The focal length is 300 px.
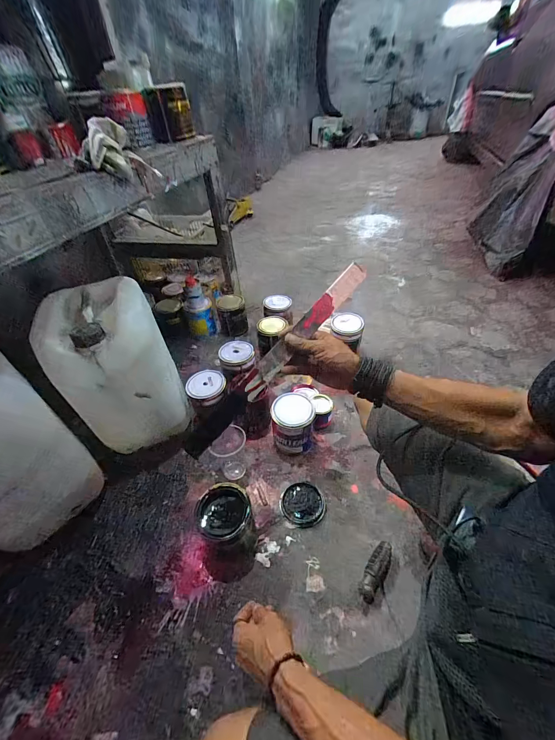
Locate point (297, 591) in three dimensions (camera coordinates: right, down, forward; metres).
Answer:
(0.038, 0.433, 0.592)

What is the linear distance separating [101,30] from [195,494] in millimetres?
1274

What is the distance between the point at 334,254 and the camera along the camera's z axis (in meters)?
1.711

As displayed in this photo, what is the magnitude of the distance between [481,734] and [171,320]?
1154mm

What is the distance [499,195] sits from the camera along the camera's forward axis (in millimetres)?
1589

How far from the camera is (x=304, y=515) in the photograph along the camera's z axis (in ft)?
2.264

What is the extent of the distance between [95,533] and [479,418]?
80.4cm

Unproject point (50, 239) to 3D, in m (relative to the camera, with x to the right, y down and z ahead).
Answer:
(-0.413, -0.238, 0.551)

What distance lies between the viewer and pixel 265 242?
1.850 metres

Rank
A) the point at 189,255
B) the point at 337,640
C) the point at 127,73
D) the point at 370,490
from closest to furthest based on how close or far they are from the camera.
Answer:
the point at 337,640 < the point at 370,490 < the point at 127,73 < the point at 189,255

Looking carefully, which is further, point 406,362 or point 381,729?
point 406,362

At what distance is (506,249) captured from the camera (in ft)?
4.809

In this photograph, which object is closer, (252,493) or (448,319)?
(252,493)

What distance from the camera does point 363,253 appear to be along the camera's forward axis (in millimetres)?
1726

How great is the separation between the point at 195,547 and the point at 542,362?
121.3 centimetres

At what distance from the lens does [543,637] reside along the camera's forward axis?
215 millimetres

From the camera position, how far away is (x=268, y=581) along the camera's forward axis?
0.603m

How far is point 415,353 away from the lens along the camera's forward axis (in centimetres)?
110.4

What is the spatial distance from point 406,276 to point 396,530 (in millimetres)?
1218

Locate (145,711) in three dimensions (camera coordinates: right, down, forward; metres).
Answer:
(-0.212, 0.550, 0.488)

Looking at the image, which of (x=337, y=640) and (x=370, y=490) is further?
(x=370, y=490)

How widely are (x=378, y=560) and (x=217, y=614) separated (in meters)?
0.323

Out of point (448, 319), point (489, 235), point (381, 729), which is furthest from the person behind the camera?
point (489, 235)
